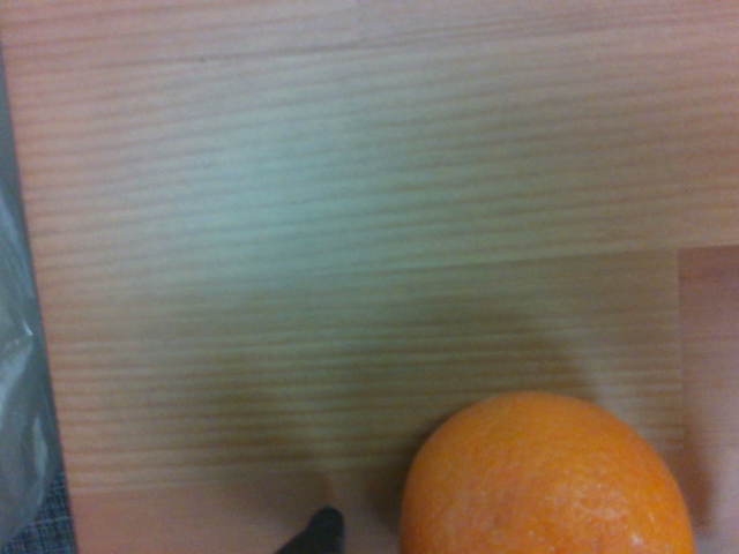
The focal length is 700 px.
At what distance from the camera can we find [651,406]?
145mm

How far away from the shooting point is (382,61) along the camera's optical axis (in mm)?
139

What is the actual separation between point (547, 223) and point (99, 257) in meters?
0.091

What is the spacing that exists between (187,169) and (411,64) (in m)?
0.049

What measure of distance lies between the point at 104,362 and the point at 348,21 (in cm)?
8.5

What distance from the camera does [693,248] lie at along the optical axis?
142 mm

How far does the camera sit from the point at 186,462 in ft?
0.484

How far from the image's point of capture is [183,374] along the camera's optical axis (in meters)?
0.146

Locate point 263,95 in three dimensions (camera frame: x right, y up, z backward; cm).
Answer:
(-2.1, 3.5, -13.9)

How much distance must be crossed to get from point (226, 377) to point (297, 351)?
1.6cm

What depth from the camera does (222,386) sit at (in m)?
0.146

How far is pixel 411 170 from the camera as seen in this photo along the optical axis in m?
0.141

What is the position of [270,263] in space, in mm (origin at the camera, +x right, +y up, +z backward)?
(-20, 1, -143)

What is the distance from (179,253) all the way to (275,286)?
0.020 metres

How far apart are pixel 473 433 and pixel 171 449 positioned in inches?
2.54

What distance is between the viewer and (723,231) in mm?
141

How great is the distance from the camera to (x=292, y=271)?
0.143m

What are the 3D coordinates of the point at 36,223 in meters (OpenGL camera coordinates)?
(-0.067, 0.010, -0.142)
